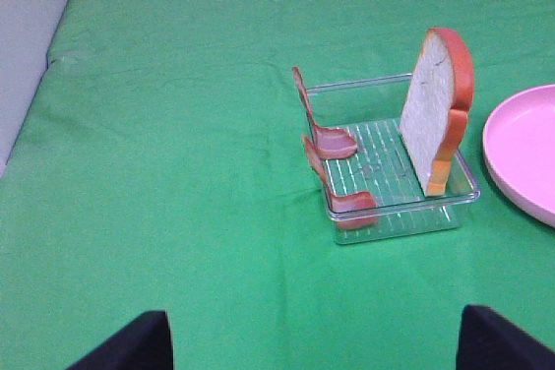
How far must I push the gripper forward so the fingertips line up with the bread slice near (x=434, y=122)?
31.8 cm
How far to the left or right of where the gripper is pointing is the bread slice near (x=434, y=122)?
right 10.9 cm
